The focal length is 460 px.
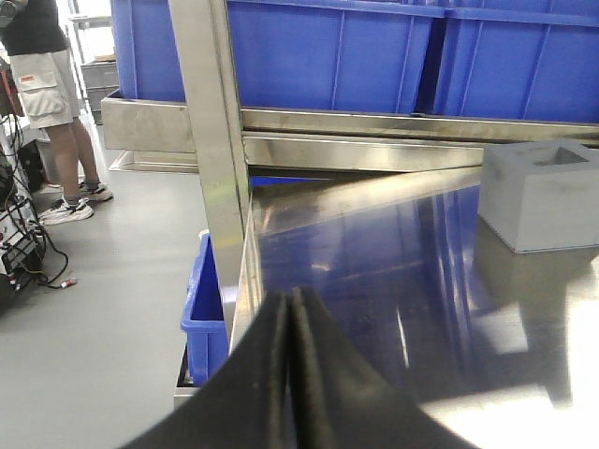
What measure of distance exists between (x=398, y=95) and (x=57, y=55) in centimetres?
207.4

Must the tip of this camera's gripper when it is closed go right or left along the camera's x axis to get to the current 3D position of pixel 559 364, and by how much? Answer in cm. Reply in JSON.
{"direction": "right", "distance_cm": 17.9}

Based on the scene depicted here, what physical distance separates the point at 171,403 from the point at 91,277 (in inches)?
33.00

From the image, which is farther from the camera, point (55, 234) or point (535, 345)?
point (55, 234)

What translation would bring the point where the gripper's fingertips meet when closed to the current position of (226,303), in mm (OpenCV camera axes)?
(-98, 125, 602)

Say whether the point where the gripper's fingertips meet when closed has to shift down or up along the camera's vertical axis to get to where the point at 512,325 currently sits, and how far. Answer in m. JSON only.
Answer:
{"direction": "down", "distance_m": 0.060}

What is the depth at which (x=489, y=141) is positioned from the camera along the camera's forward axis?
69.2cm

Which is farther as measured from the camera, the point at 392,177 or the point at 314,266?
the point at 392,177

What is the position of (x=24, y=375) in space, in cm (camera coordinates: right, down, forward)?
(-82.6, 53.5, 145.4)

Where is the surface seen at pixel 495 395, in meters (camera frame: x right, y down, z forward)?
(0.127, 0.118, 0.288)

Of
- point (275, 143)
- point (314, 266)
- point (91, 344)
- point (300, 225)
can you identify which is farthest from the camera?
point (91, 344)

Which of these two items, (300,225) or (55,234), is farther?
(55,234)

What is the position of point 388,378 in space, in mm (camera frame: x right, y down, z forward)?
(66, 115, 307)

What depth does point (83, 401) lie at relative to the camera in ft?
4.406

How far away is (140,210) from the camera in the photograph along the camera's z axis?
2.500 m

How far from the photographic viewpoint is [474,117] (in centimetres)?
72.7

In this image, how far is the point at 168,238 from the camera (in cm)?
219.8

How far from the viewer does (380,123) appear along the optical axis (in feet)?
2.208

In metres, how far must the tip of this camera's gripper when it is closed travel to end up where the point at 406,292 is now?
0.297

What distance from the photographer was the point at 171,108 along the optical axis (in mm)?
637

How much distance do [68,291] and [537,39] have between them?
1810 mm

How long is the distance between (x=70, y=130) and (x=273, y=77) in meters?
2.076

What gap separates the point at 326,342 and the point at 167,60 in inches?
25.51

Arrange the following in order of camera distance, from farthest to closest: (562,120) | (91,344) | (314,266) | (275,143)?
(91,344) > (562,120) > (275,143) > (314,266)

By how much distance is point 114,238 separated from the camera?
7.307 feet

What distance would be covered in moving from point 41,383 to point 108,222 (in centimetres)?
110.6

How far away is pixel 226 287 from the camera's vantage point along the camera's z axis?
2.315 ft
